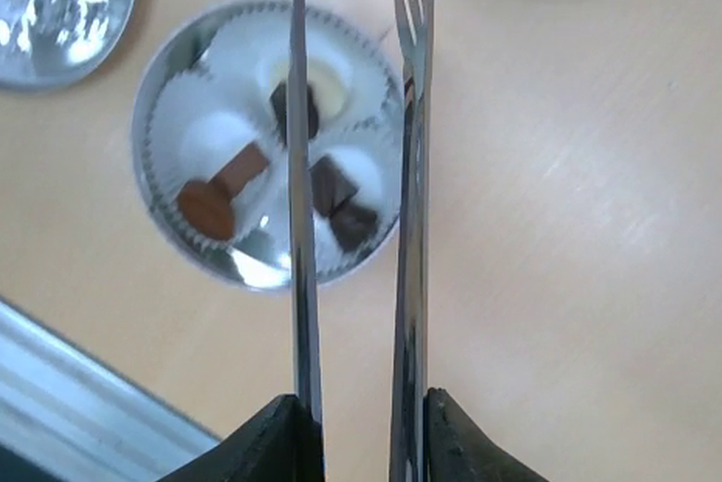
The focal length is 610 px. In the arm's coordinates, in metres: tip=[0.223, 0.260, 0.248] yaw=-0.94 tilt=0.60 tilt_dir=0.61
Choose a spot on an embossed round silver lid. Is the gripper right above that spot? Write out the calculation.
Embossed round silver lid: pixel (17, 19)
Where the gripper would land: (371, 259)
Offset right in the image ~ -0.183 m
Offset up in the image ~ 0.131 m
Image right, in the arm's axes = (cos(yaw), sin(yaw)) = (cos(-0.94), sin(-0.94)) = (0.590, -0.808)
Image up, in the arm's axes = (-sin(yaw), cos(yaw)) = (0.808, 0.590)
Move = offset right * image right + offset up * image up = -0.183 * (0.590, -0.808) + 0.131 * (0.808, 0.590) = (-0.002, 0.225) m
New position = tip + move = (0.223, 0.260) + (-0.002, 0.225) = (0.221, 0.485) m
Distance to move = sqrt((-0.002)**2 + 0.225**2) = 0.225 m
Lined up (within 0.02 m)? 0.225 >= 0.02, so no
